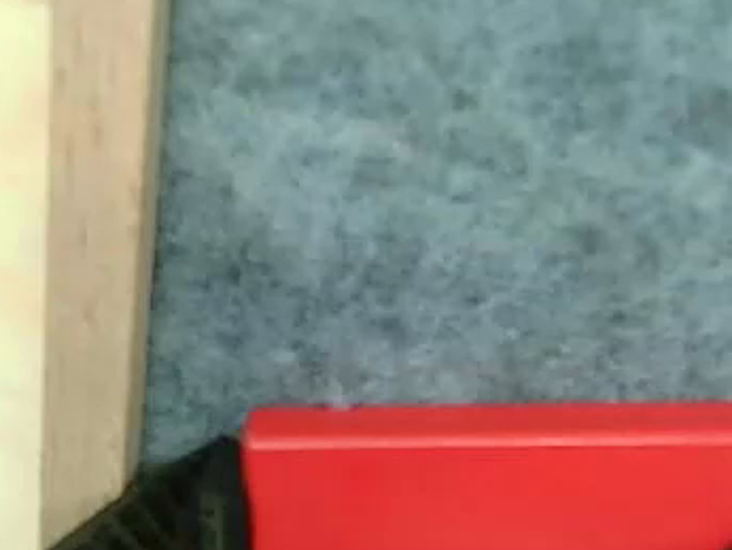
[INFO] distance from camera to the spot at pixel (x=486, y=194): 10.7 centimetres
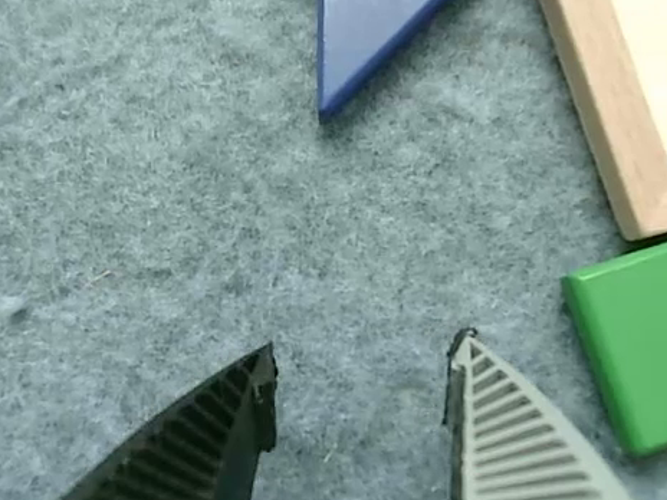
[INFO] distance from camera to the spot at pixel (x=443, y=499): 12.7 centimetres
